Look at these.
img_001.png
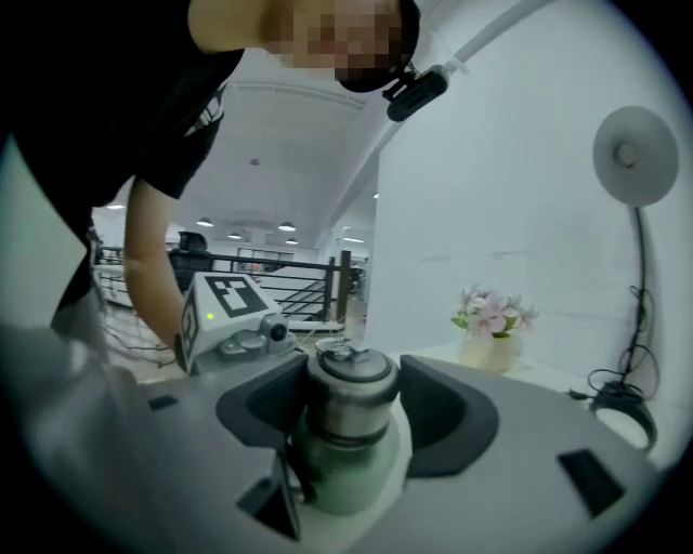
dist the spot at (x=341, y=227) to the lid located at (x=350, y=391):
5.08 m
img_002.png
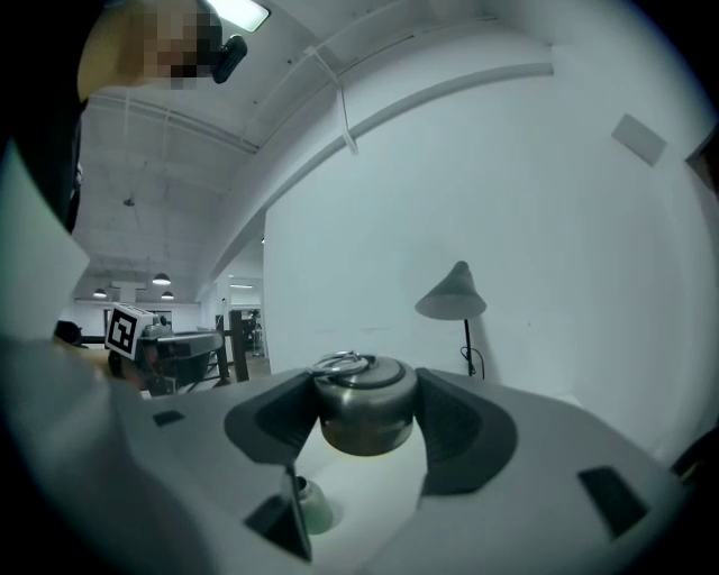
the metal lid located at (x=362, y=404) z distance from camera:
0.08 m
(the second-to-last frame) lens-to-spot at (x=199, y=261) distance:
1.13 m
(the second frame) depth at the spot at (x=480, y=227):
0.49 m
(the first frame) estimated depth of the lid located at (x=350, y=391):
0.08 m
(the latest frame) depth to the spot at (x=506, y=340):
0.43 m
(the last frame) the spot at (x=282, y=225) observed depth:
1.20 m
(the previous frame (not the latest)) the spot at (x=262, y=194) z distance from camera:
4.00 m
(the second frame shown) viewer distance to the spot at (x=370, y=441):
0.08 m
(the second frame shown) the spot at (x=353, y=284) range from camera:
0.77 m
